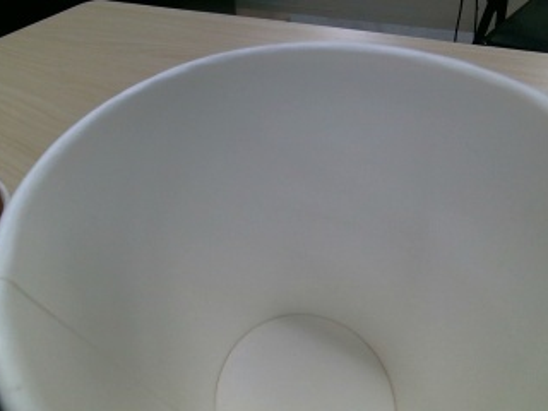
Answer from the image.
Which of the spot at pixel [57, 125] and the spot at pixel [168, 53] is at the front, depth-wise?
Answer: the spot at pixel [57, 125]
Which of the spot at pixel [125, 83] and the spot at pixel [40, 153] is at the front, depth-wise?
Answer: the spot at pixel [40, 153]
From the camera, how far is the spot at pixel [72, 120]?
Answer: 290mm
From this vantage point, how far off is the spot at pixel [401, 45]?
Answer: 332mm
Checking: how far is the spot at pixel [40, 153] from the spot at pixel [168, 53]?
Answer: 167mm
What is the distance between the camera and the spot at pixel [67, 96]?
Answer: 319mm
